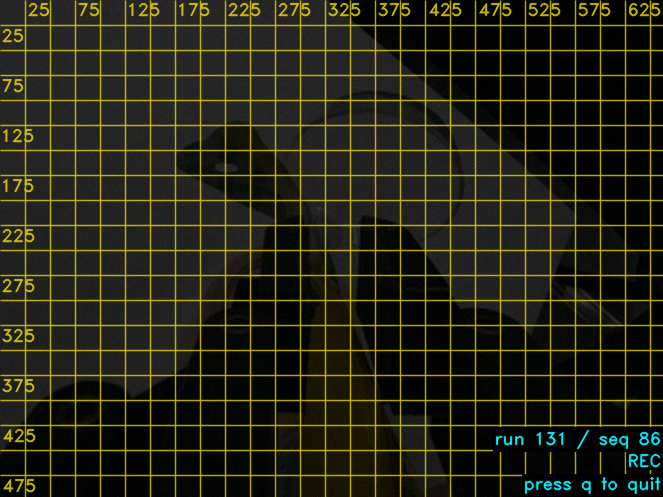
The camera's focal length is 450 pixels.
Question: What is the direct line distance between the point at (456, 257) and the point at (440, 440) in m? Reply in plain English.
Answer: Around 0.337 m, point to point.

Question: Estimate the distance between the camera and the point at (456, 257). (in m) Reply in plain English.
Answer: The depth is 0.403 m.

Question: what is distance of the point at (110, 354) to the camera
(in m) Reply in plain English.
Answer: 0.260 m from the camera.

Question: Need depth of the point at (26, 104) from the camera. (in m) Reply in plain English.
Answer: Roughly 0.293 m.

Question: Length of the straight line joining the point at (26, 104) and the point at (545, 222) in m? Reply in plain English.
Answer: Straight line: 0.464 m.

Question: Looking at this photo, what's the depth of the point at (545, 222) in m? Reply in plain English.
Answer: The point at (545, 222) sits about 0.466 m away.

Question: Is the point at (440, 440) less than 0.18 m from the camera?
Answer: yes

